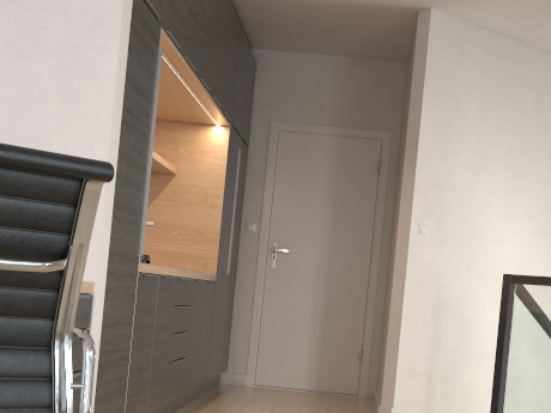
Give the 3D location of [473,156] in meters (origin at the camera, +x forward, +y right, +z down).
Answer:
(7.26, 1.35, -0.34)

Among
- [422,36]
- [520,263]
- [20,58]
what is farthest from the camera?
[520,263]

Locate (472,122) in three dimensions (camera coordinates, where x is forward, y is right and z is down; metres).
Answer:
(7.25, 1.34, -0.57)

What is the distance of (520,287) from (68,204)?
4308mm

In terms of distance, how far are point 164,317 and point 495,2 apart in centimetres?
296

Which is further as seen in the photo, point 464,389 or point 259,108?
point 259,108

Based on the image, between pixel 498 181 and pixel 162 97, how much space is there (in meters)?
2.49

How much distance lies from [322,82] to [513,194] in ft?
6.25

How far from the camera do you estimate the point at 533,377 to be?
228 inches

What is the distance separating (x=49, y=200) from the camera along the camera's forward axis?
200 cm

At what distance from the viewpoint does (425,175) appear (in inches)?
274

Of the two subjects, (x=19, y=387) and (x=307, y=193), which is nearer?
(x=19, y=387)

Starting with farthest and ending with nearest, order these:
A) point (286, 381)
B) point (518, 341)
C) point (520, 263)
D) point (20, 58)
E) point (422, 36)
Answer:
point (286, 381), point (520, 263), point (422, 36), point (518, 341), point (20, 58)

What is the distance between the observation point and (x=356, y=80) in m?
8.58

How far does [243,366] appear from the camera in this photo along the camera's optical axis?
27.7 ft

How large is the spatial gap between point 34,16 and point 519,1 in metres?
3.56

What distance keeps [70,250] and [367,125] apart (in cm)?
663

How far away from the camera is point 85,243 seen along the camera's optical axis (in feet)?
6.75

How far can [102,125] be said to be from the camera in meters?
4.00

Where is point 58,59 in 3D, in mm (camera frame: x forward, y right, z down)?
(4037, -806, -543)

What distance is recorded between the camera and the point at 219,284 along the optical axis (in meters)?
7.52

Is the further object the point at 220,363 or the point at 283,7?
the point at 220,363

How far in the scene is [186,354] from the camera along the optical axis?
6264 millimetres
